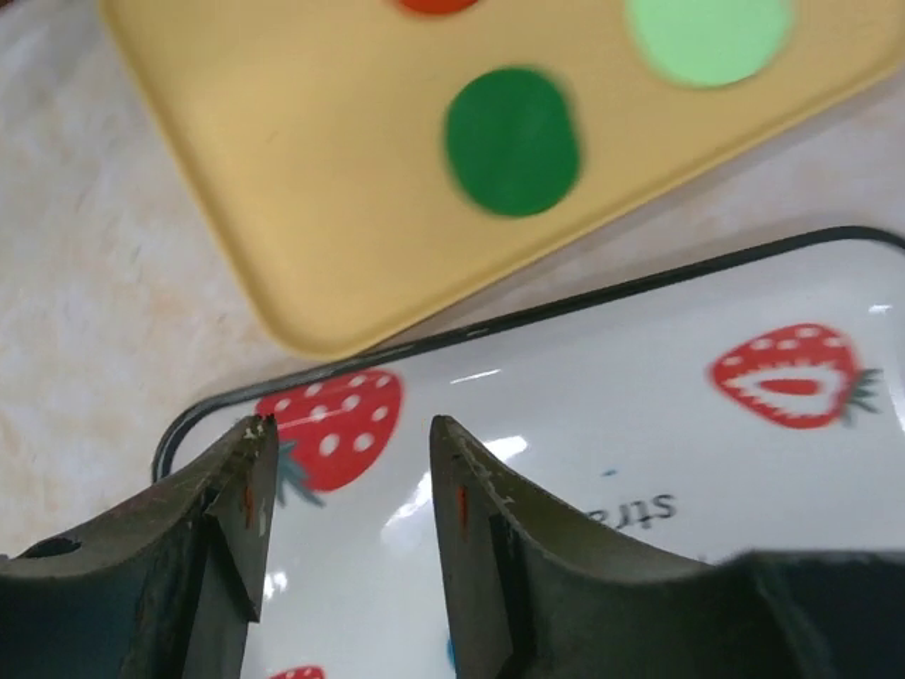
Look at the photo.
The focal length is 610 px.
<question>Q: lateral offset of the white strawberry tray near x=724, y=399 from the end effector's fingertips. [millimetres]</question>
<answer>right 163 mm</answer>
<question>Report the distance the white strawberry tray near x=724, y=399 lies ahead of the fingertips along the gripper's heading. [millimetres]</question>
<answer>74 mm</answer>
